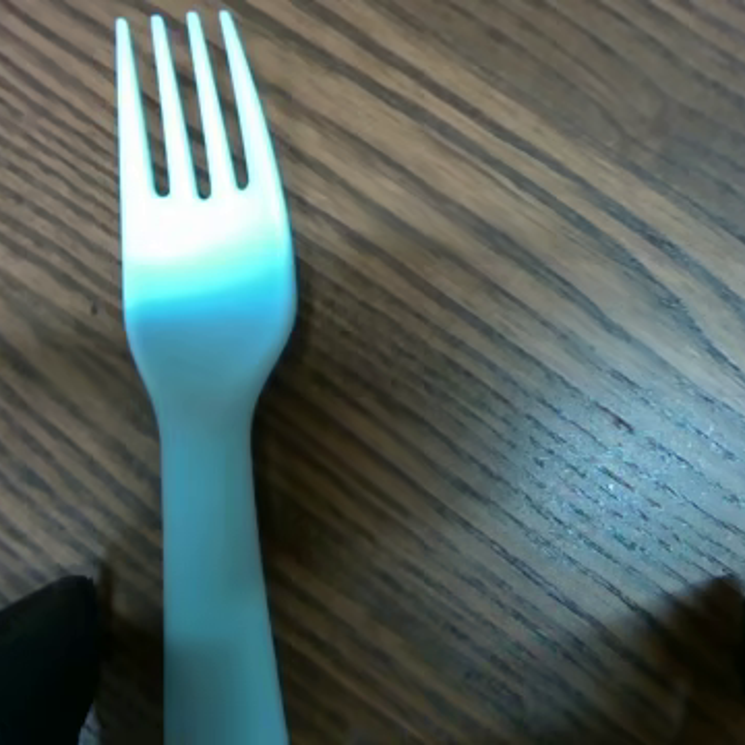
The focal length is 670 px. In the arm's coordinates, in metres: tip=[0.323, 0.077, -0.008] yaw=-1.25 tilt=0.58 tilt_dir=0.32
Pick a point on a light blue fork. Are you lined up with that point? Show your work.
Light blue fork: at (205, 247)
Spot straight below the gripper: (420, 606)
Gap right in the picture: about -0.032 m
Gap up in the picture: about 0.052 m
Picture right, in the arm's axes = (cos(yaw), sin(yaw)) = (cos(-1.25), sin(-1.25)) = (0.315, -0.949)
Picture up, in the arm's axes = (-sin(yaw), cos(yaw)) = (0.949, 0.315)
Move = gap right * picture right + gap up * picture up = -0.032 * (0.315, -0.949) + 0.052 * (0.949, 0.315) = (0.039, 0.047) m
Goal = tip + move = (0.323, 0.077) + (0.039, 0.047) = (0.362, 0.124) m
Distance to move = sqrt(0.039^2 + 0.047^2) = 0.061 m
Lined up (within 0.02 m)? 0.061 >= 0.02, so no
